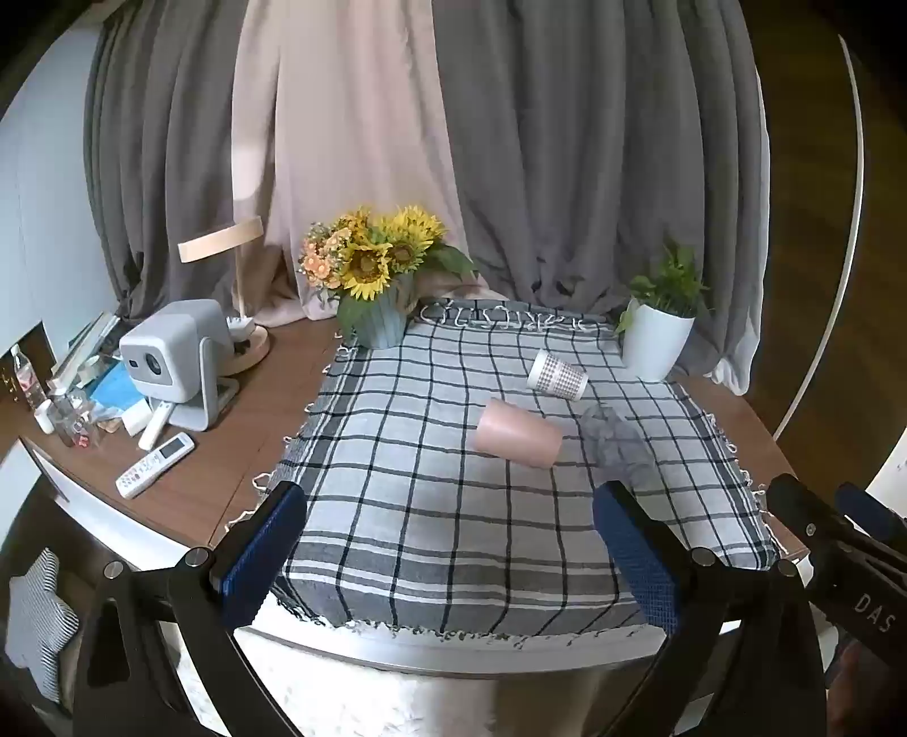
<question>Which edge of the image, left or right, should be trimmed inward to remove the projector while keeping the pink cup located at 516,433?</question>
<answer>left</answer>
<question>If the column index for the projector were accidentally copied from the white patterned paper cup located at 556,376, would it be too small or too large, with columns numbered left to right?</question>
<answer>too large</answer>
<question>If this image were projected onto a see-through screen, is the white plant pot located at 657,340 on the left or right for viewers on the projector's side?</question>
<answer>right</answer>
